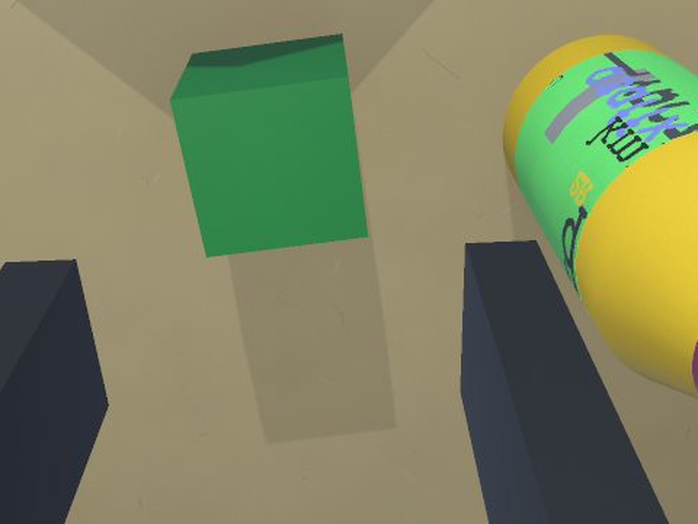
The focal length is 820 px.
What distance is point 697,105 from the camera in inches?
5.95

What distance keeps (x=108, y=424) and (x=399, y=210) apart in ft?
0.36

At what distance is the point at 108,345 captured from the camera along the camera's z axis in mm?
236

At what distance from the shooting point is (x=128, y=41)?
0.20m

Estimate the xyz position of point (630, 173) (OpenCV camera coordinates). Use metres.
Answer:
(0.048, -0.015, 0.142)

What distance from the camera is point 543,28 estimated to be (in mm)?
198

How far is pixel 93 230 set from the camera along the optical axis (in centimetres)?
21.8

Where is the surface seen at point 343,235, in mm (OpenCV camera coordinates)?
(-1, -6, 181)

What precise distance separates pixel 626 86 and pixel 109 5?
11.6 cm

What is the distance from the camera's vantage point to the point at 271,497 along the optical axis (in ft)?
0.87

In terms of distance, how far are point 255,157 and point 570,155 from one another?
6.4 centimetres

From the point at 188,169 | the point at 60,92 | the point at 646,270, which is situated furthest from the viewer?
the point at 60,92

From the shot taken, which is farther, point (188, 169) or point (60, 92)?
point (60, 92)

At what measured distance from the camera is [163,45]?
196 millimetres

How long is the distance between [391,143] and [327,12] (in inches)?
1.43

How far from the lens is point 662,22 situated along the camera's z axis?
0.20 m

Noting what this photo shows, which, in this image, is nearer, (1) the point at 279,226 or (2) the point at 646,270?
(2) the point at 646,270
